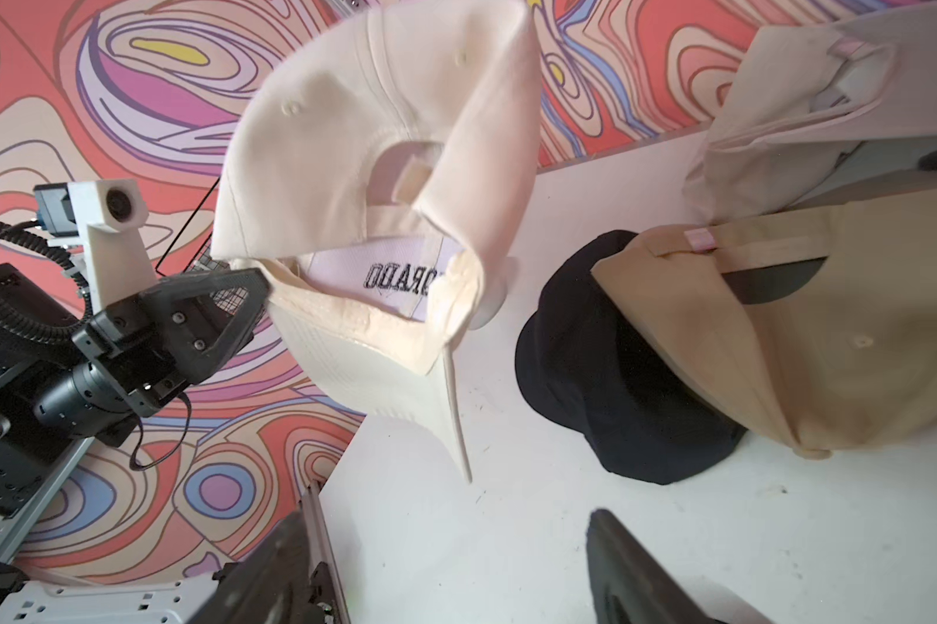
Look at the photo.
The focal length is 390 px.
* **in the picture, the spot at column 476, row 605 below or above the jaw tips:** Below.
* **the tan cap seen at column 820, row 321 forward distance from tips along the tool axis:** 15.9cm.
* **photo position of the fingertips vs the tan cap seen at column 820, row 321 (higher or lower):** Lower.
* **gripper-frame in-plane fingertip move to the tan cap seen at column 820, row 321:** Right 23.2cm / down 3.1cm.
